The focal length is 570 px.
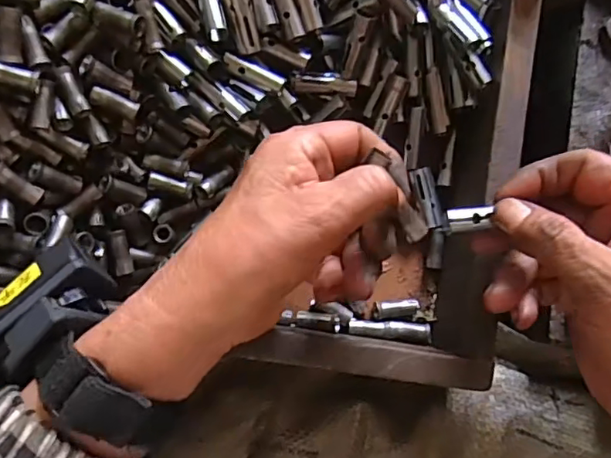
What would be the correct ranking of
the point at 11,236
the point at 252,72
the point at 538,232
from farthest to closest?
the point at 252,72 → the point at 11,236 → the point at 538,232

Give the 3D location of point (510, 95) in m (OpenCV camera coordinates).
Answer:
(0.111, -0.072, 0.308)

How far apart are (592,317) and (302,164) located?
0.431 feet

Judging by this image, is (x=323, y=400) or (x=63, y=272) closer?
(x=63, y=272)

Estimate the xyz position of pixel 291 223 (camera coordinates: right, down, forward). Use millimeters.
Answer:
(-5, -2, 214)

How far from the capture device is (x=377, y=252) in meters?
0.251

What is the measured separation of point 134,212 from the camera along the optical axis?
31.7 cm

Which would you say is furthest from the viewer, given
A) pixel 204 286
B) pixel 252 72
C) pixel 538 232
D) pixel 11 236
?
pixel 252 72

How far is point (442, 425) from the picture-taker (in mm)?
332

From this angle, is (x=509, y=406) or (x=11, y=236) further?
(x=509, y=406)

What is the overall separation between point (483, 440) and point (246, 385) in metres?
0.141

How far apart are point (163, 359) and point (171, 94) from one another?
15.1 cm

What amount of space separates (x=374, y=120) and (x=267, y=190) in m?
0.136

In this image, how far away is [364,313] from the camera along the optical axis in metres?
0.342

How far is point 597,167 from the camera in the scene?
0.825 ft

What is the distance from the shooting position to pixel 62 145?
0.291 metres

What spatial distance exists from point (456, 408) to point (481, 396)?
17 millimetres

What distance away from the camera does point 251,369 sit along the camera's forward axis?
337 mm

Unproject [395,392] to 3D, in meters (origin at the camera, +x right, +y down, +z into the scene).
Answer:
(0.055, 0.100, 0.345)

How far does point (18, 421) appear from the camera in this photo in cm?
21.3

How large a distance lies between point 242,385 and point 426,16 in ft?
0.784

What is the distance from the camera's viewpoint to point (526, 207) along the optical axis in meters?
0.254
